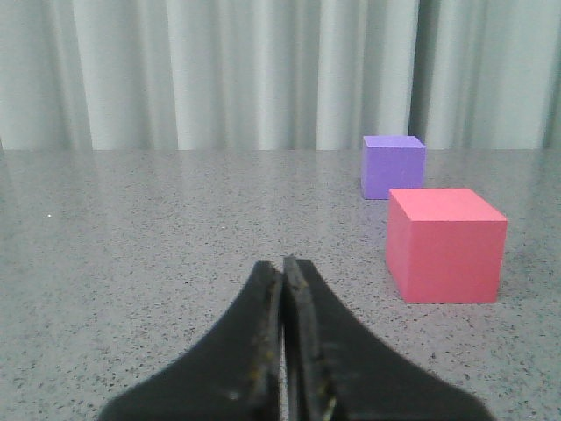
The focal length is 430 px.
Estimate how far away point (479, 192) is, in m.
0.496
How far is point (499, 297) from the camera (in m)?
0.295
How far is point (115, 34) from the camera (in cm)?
67.6
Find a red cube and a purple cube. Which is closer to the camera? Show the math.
Red cube: at (447, 234), depth ≈ 27.4 cm
Purple cube: at (392, 158), depth ≈ 46.1 cm
Compare the depths: 27.4 < 46.1
Closer: red cube
